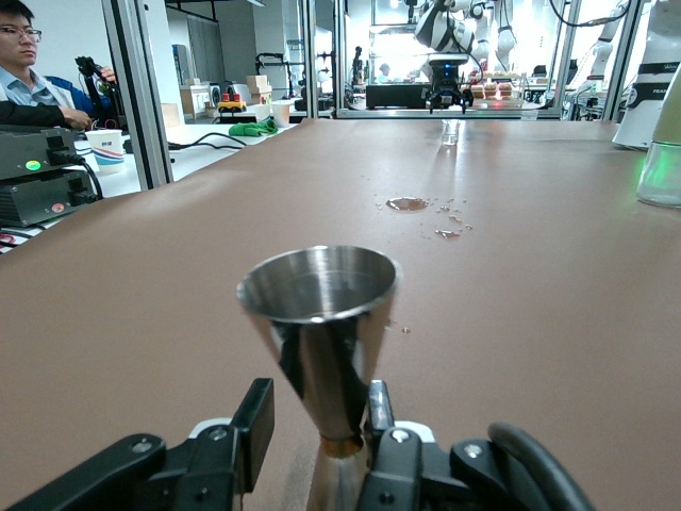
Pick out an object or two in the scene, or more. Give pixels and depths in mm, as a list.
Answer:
- shiny steel jigger (320, 319): 105 mm

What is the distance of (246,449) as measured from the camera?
0.430ft

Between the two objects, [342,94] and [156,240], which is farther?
[342,94]

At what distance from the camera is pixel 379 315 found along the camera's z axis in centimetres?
11.3

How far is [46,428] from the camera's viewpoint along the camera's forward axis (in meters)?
0.223

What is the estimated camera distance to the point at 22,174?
1.783ft

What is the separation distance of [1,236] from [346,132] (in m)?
1.039

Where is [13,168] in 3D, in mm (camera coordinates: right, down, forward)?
(-431, -119, 533)

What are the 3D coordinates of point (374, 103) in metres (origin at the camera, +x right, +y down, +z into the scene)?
(0.167, -0.858, 2.258)

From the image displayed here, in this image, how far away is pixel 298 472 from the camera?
196mm

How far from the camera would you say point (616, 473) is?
0.634 ft

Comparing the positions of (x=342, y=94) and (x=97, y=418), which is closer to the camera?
(x=97, y=418)

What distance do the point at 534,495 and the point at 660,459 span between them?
16.3cm

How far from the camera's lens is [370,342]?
0.382 ft

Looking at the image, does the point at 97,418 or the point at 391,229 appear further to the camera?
the point at 391,229

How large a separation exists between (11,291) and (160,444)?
0.362 m

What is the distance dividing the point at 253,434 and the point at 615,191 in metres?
0.715

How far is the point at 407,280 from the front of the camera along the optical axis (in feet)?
1.244
